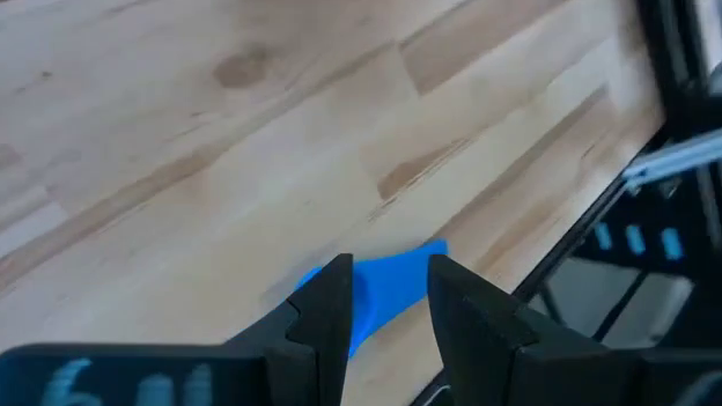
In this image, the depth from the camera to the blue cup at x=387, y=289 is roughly 231 millimetres.
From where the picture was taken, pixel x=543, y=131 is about 332 millimetres away.
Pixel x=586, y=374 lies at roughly 43 millimetres from the camera.
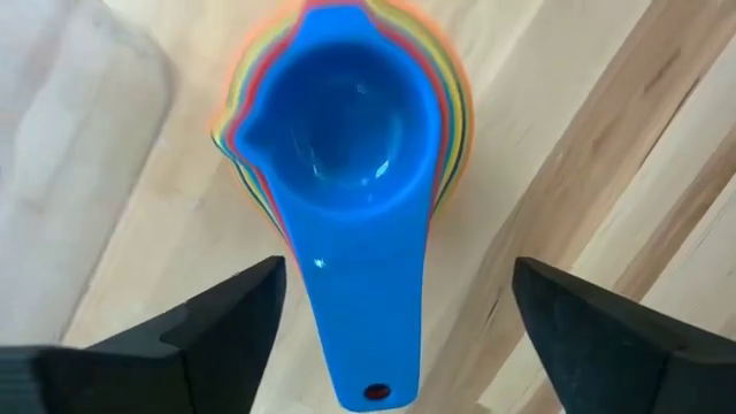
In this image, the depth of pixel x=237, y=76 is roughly 172 millimetres.
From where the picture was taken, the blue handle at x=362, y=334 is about 120 millimetres away.
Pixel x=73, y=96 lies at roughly 170 millimetres from the camera.
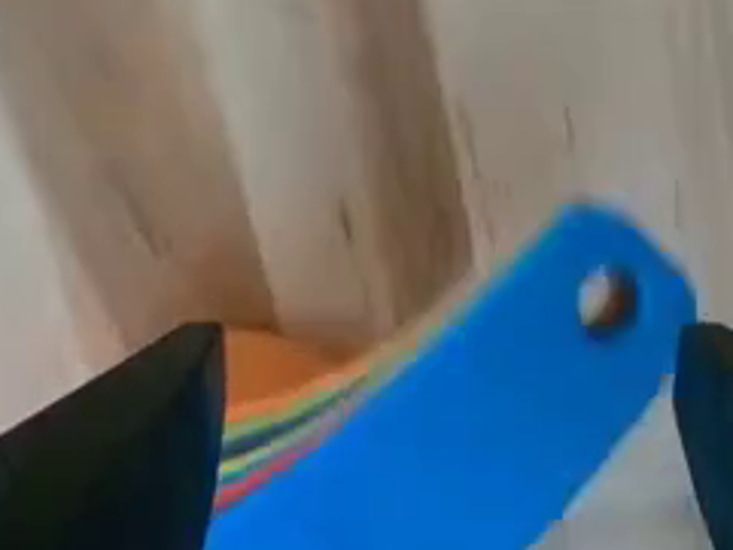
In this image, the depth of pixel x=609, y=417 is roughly 146 millimetres.
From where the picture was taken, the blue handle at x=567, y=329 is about 143 millimetres away.
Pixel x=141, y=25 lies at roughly 191 millimetres from the camera.
